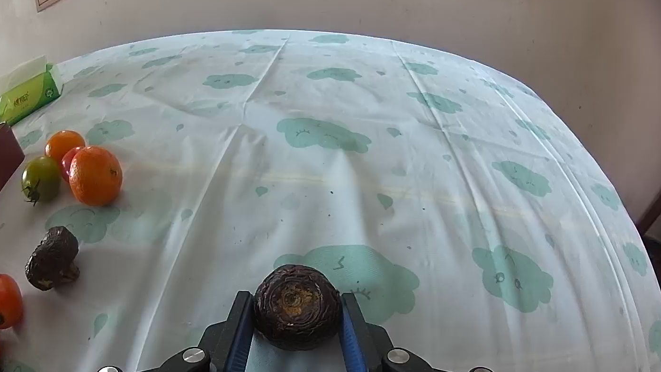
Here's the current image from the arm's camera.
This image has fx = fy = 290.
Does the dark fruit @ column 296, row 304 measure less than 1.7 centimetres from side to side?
nope

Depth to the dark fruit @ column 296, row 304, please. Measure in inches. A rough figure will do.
4 inches

